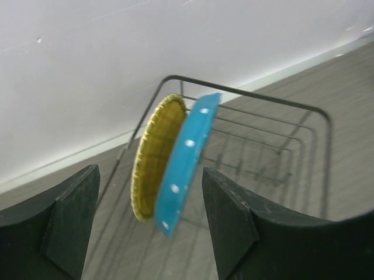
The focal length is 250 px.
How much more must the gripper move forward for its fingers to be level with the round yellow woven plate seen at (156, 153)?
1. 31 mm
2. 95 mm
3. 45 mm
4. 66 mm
2
